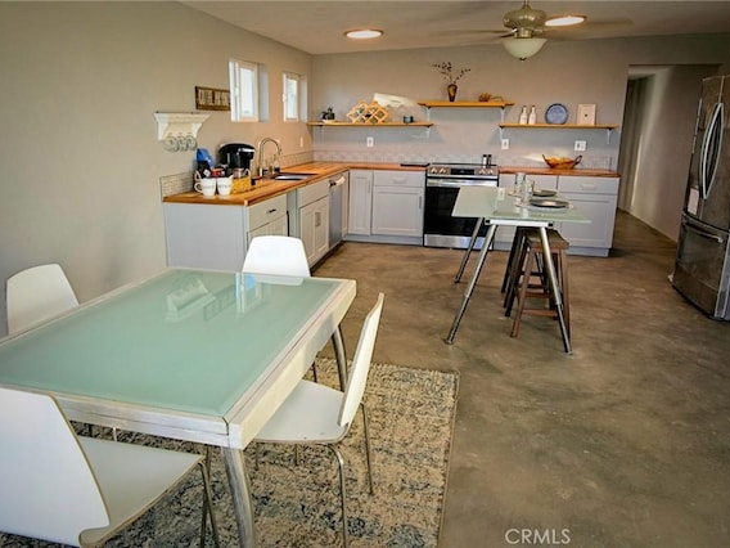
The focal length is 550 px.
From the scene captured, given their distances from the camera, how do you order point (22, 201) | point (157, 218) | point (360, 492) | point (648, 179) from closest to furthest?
1. point (360, 492)
2. point (22, 201)
3. point (157, 218)
4. point (648, 179)

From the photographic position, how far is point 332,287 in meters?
2.13

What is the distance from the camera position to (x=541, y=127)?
588cm

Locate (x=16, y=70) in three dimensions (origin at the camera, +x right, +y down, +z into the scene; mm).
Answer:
(-1517, -885, 2402)

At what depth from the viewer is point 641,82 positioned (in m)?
8.00

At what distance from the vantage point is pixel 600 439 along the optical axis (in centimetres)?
241

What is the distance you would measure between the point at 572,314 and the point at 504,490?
2205mm

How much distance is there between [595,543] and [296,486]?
1.05 metres

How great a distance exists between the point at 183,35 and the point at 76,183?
147cm

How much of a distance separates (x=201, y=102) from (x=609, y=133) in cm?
423

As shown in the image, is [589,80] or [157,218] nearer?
[157,218]

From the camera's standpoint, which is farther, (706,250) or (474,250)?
(474,250)

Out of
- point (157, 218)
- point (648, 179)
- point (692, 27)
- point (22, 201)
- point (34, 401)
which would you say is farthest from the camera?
point (648, 179)

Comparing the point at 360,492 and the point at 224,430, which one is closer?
the point at 224,430

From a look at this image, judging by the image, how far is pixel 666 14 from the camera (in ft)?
14.4

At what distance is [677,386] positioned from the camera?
9.53 ft

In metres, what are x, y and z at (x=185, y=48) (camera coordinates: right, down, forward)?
(-1.22, -1.53, 3.75)

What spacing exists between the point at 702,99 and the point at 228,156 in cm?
366

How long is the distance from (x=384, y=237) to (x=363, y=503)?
14.5ft

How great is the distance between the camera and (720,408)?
8.82ft

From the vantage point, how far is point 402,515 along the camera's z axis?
1913mm

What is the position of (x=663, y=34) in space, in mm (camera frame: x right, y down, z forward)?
(2927, -2347, 5381)

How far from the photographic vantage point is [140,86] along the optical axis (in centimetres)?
329
